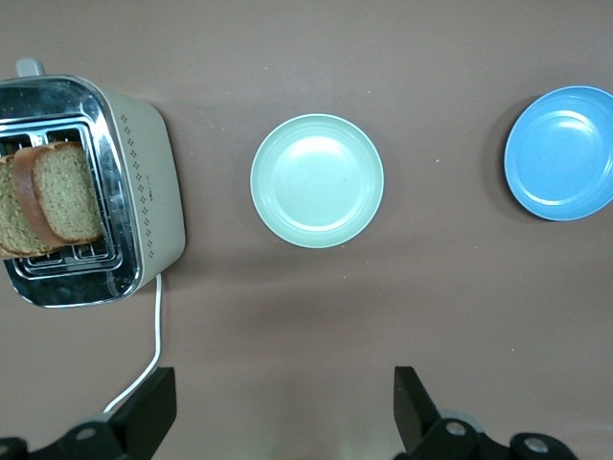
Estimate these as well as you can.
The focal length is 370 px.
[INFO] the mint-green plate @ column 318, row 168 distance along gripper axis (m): 0.415
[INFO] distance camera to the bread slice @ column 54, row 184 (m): 0.367
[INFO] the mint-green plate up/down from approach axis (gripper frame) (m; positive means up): +0.127
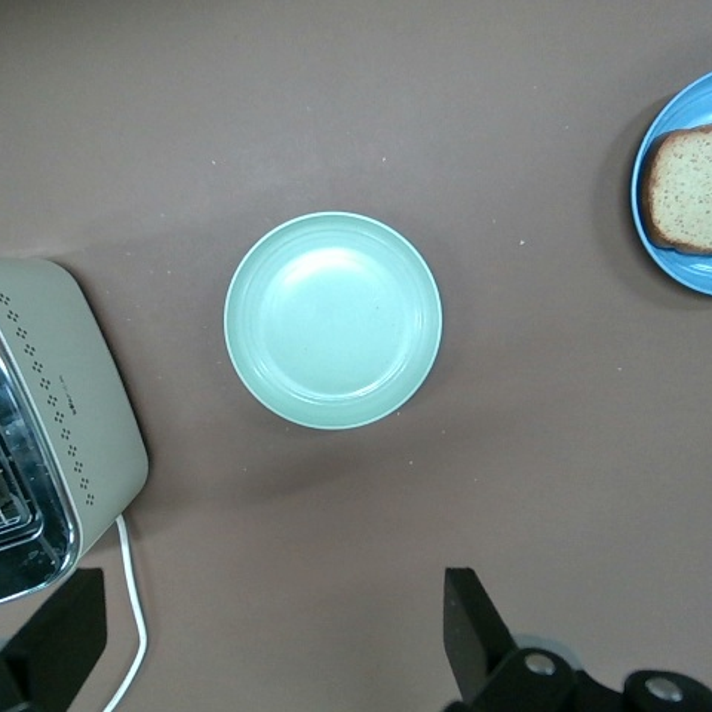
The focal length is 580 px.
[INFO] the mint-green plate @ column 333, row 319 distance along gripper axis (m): 0.386
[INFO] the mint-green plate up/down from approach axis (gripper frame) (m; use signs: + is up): +0.069
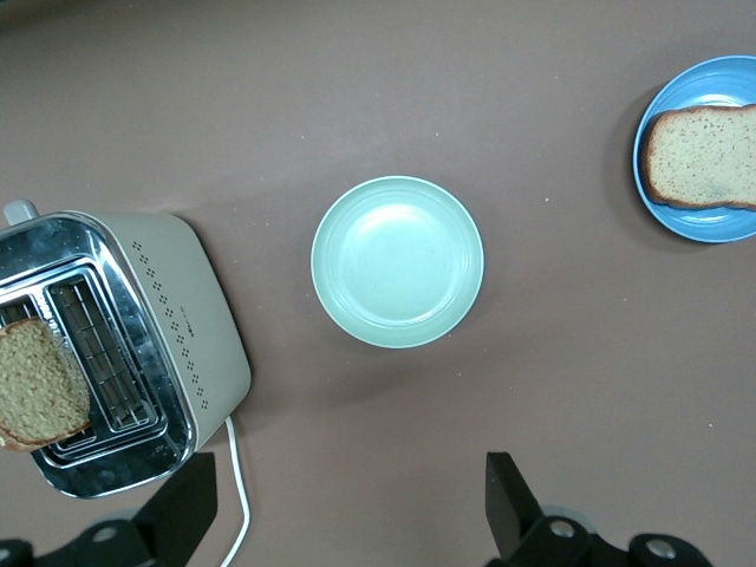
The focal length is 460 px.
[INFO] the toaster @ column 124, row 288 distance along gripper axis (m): 0.219
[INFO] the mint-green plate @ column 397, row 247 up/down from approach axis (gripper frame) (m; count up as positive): +0.077
